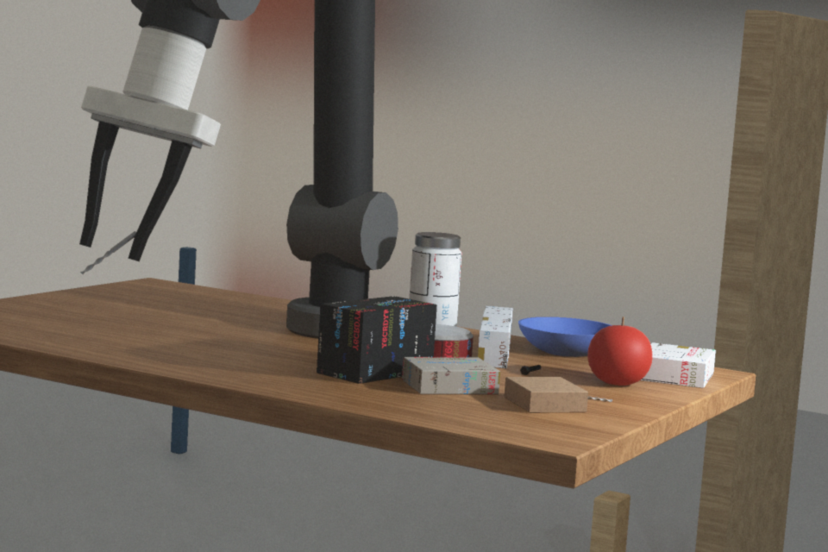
Does the bowl located at (560, 340) appear deeper in the image than the spot at (329, 479)? Answer in JSON.
Answer: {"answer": false}
Please identify which of the spot at (197, 308) and the spot at (388, 314) is nearest the camera. Answer in JSON.
Answer: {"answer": "spot at (388, 314)"}
Determine whether the box located at (373, 337) is located at a distance greater than 3 m from the camera. Answer in JSON.
Answer: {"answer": false}
what is distance of the spot at (315, 206) to the camera
Measure in metres. Answer in JSON.
Answer: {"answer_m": 1.94}
Could you estimate how far the spot at (367, 500) is from the camera? Measure in metres. Answer in JSON.
Answer: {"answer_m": 4.60}
If you measured from the camera, would the spot at (122, 402) or the spot at (399, 440) be closer? Answer in JSON.
Answer: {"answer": "spot at (399, 440)"}
